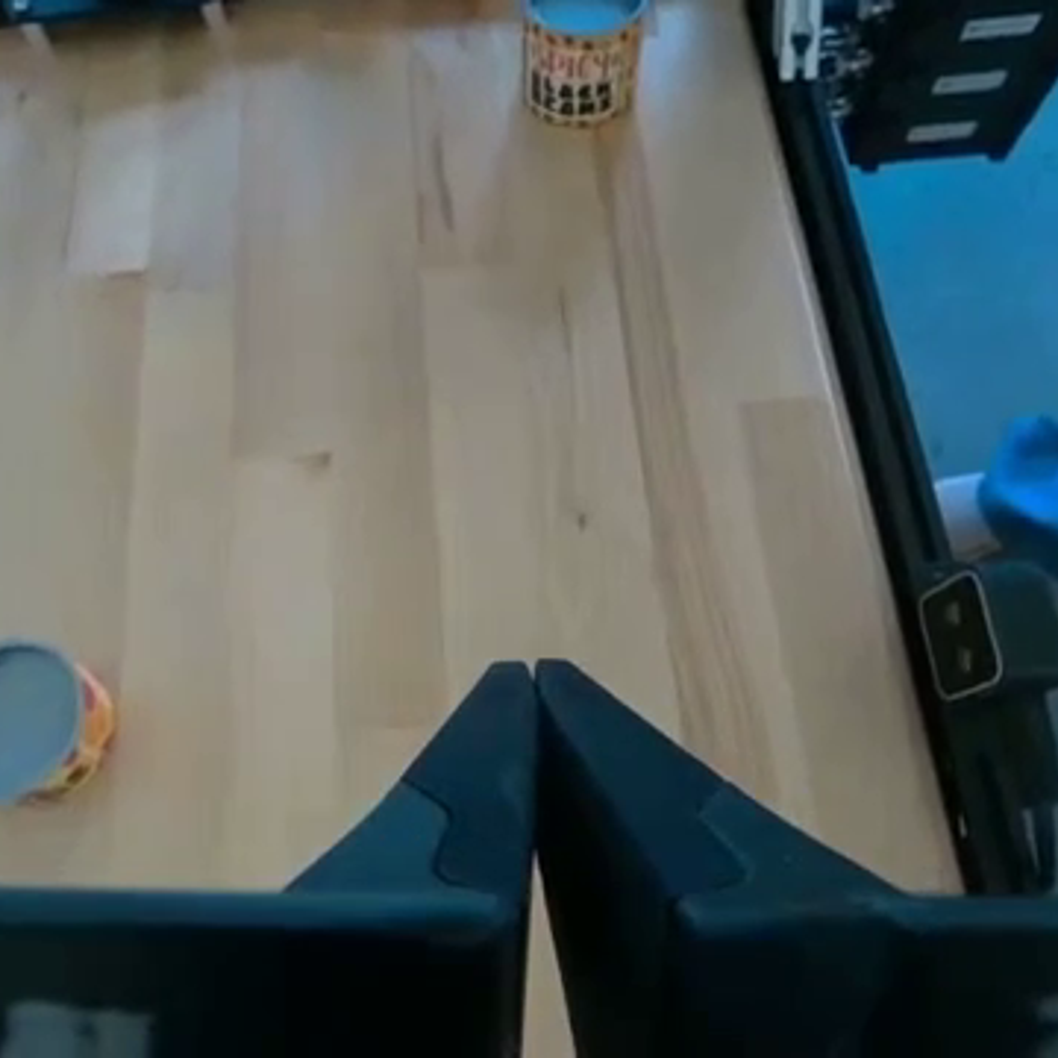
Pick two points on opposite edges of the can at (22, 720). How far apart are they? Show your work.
Real size ≈ 6.3 cm
Edges: (22, 642), (22, 800)
Apparent size = 800 - 642 = 158 px
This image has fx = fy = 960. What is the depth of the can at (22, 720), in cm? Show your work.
Distance = focal length * real size / apparent size = 960 * 6.3 / 158 = 38.3 cm
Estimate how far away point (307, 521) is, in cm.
43.2
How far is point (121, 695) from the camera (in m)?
0.41
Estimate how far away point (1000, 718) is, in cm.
34.2
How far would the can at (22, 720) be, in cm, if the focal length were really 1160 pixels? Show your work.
Distance = focal length * real size / apparent size = 1160 * 6.3 / 158 = 46.3 cm
